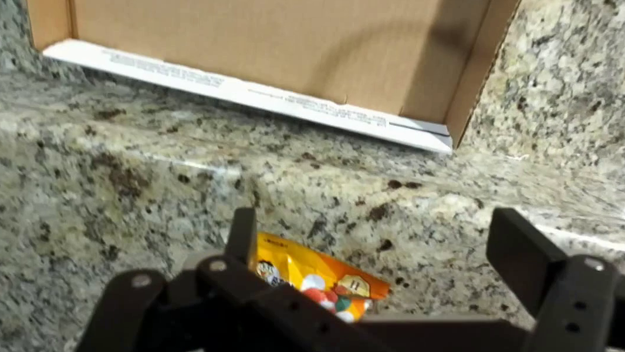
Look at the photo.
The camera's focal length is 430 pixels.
please estimate depth for the surface at [328, 160] About 29.2 centimeters.
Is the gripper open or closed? The gripper is open.
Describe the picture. A black gripper is over a bright yellow and orange packet, with an open cardboard box nearby on a speckled stone surface.
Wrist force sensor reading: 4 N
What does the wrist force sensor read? It reads 4 N.
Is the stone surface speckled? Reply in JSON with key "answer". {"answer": "yes"}
